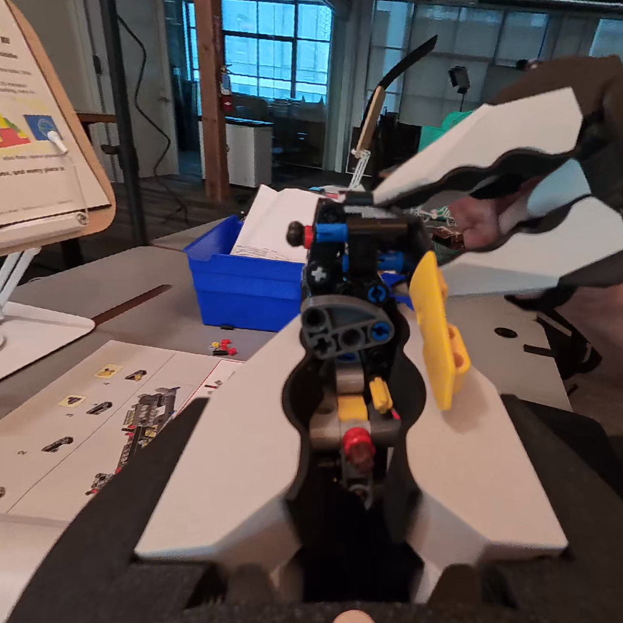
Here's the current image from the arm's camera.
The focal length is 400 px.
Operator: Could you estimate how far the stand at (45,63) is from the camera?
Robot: 19.4 inches
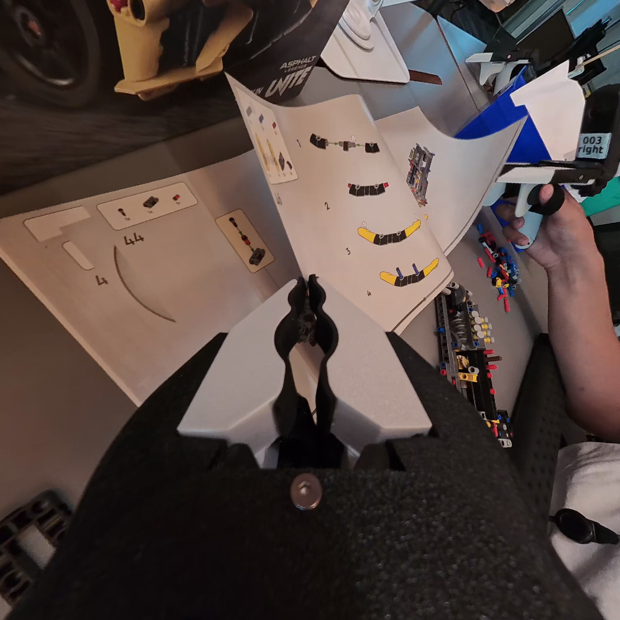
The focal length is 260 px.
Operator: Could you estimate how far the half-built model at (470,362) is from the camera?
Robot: 11.4 inches
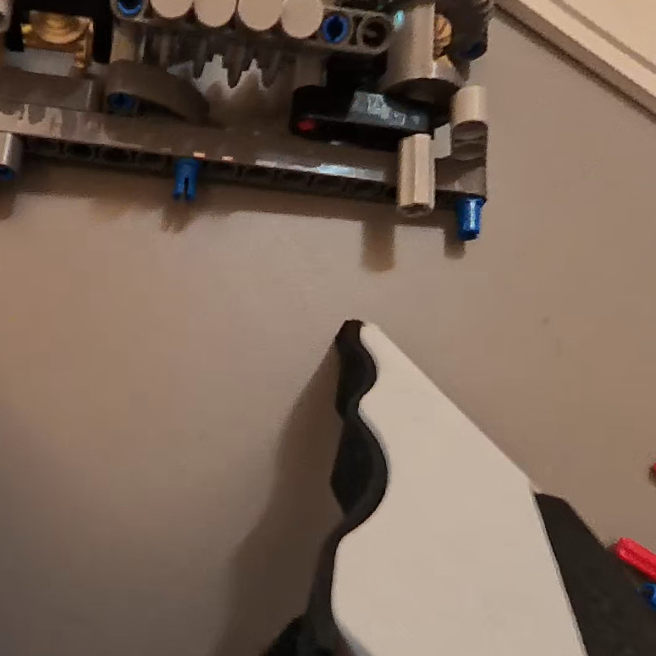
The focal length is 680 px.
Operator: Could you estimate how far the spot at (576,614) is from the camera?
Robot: 3.2 inches
